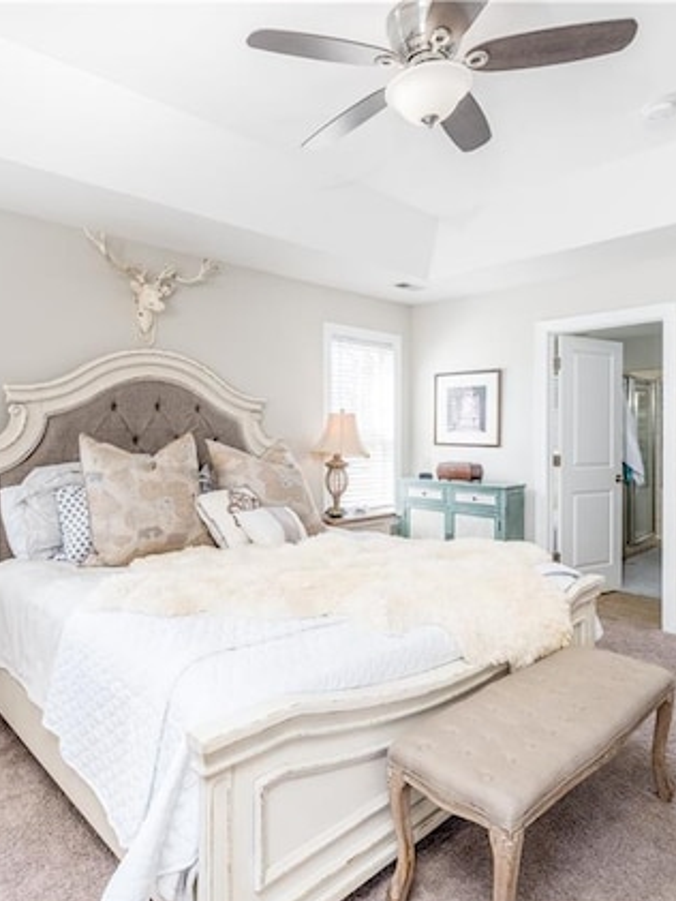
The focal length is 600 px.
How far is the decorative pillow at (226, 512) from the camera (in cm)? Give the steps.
Endpoints: (196, 506), (258, 506)
Actual span ≈ 31.0 cm
Apparent span = 258 - 196 = 62 px
Distance from the camera = focal length × actual span / apparent span = 600 × 31.0 / 62 = 300.0 cm
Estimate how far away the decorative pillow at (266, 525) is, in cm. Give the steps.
Endpoints: (239, 528), (302, 523)
Actual span ≈ 31.8 cm
Apparent span = √((302 - 239)² + (528 - 523)²) = 63 px
Distance from the camera = focal length × actual span / apparent span = 600 × 31.8 / 63 = 302.9 cm
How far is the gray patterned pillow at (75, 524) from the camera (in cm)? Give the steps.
Endpoints: (71, 484), (77, 564)
Actual span ≈ 37.9 cm
Apparent span = √((77 - 71)² + (564 - 484)²) = 80 px
Distance from the camera = focal length × actual span / apparent span = 600 × 37.9 / 80 = 284.2 cm
